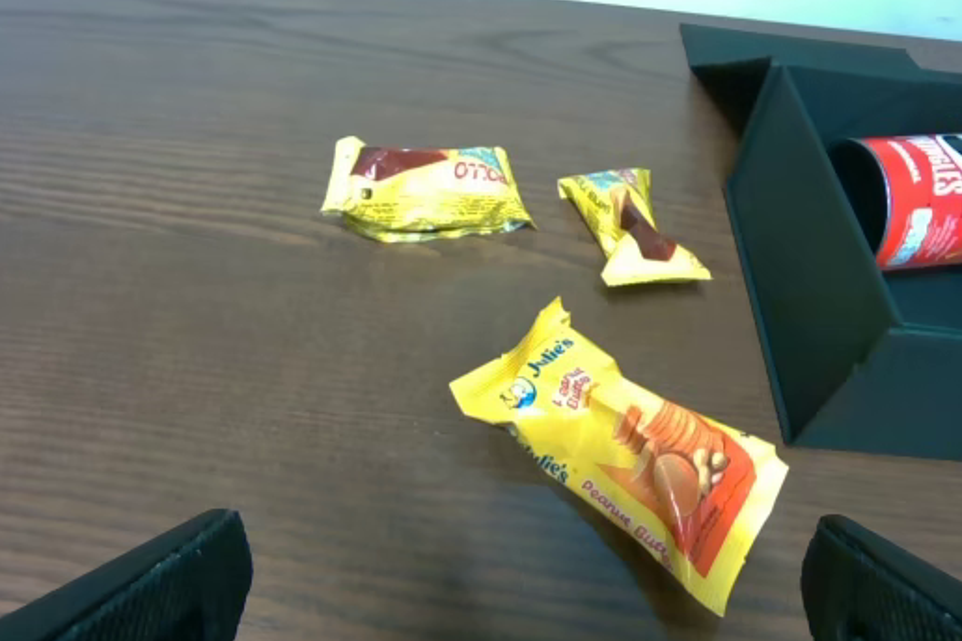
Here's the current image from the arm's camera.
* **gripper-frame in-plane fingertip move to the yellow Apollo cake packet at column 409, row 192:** left by 6 cm and up by 0 cm
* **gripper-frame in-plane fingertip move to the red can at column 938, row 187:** right by 19 cm and up by 1 cm
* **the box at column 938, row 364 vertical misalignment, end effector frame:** down by 3 cm
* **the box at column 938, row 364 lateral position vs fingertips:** right by 14 cm
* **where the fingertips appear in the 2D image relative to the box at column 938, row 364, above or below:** below
